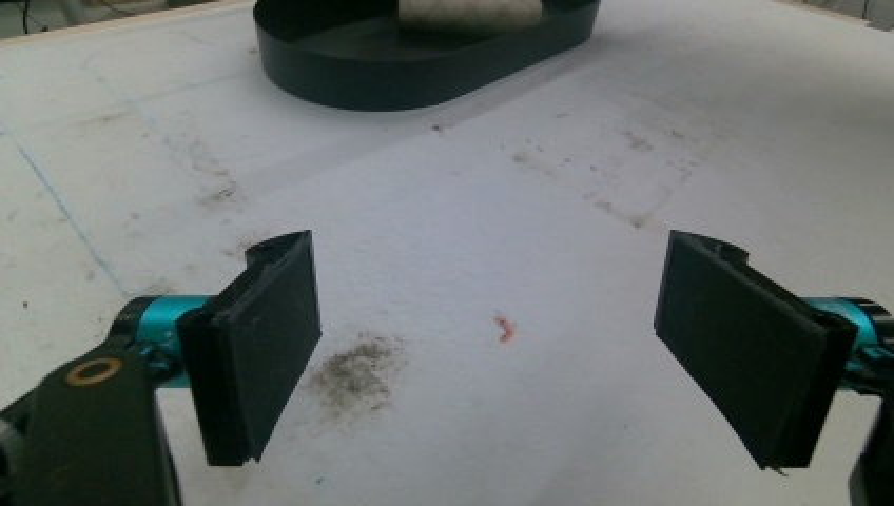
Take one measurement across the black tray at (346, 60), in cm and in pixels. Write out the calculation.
Real size ~ 20.0 cm
Edges: (262, 54), (551, 54)
Size in pixels = 551 - 262 = 289 px
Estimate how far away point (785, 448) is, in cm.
7.0
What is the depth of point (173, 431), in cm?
11.9
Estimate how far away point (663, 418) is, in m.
0.148
